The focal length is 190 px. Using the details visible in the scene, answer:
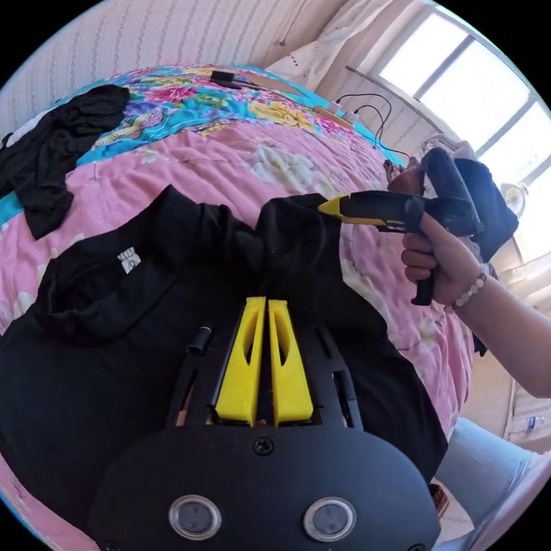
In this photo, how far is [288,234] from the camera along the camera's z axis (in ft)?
0.674

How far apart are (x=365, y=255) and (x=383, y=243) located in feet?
0.229

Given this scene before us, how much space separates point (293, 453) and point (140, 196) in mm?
277

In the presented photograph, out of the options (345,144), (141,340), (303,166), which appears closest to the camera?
(141,340)

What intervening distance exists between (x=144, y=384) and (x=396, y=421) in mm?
303

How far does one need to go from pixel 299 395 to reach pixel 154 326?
14.1 centimetres

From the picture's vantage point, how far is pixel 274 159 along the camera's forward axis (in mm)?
294

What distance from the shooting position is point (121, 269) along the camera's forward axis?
14.2 cm

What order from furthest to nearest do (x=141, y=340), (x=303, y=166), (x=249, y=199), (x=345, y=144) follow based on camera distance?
(x=345, y=144)
(x=303, y=166)
(x=249, y=199)
(x=141, y=340)

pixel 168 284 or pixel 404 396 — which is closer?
pixel 168 284

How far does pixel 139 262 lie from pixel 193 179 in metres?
0.139

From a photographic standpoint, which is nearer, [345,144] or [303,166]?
[303,166]

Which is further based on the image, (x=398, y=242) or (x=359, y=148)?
(x=359, y=148)

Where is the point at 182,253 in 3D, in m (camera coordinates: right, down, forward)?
(-0.085, -0.022, 0.162)

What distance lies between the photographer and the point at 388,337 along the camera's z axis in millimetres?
236

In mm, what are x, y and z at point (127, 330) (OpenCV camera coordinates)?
(-129, 44, 130)

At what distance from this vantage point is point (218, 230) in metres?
0.181

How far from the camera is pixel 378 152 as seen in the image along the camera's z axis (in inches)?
25.14

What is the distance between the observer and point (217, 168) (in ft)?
0.810

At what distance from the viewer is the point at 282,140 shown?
0.355m

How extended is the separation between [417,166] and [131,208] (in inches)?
24.03

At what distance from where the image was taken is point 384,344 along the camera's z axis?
210 mm

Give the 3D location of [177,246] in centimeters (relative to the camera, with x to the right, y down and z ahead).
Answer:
(-8.9, -2.8, 15.9)
